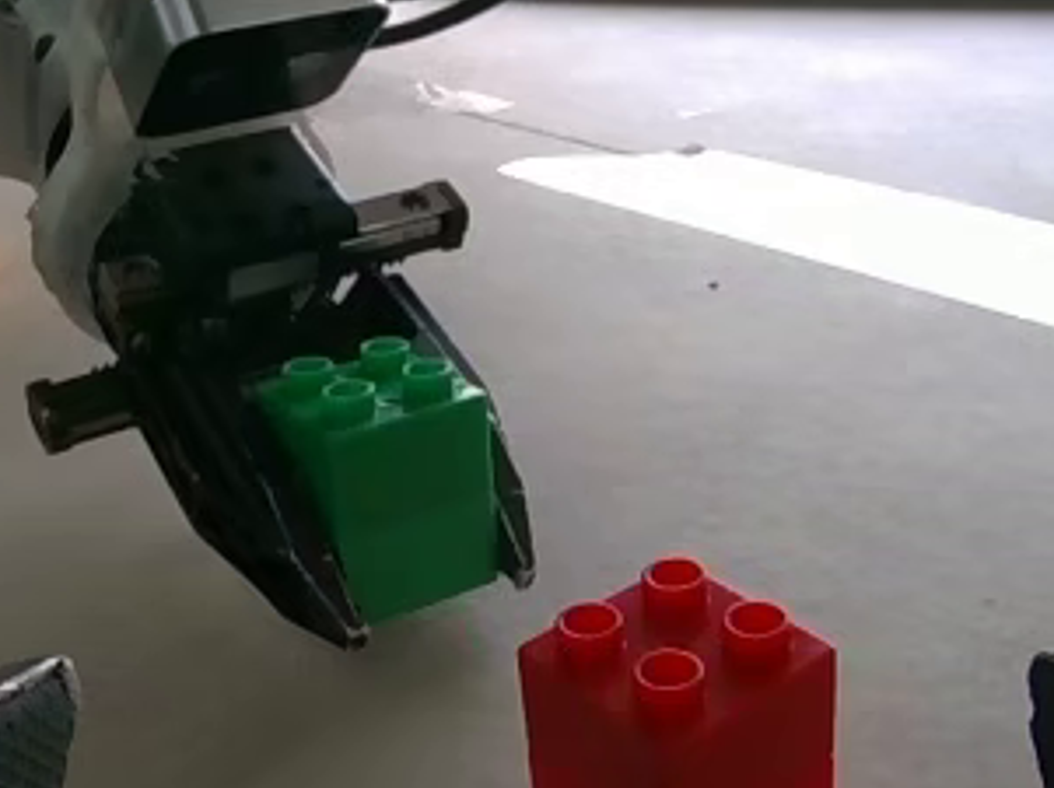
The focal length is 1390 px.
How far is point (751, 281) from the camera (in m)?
0.377
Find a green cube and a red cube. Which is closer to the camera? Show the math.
Green cube: pixel (383, 429), depth ≈ 22.8 cm
Red cube: pixel (674, 698), depth ≈ 16.9 cm
Depths: 16.9 < 22.8
Answer: red cube
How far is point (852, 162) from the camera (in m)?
0.450
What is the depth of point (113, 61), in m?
0.243
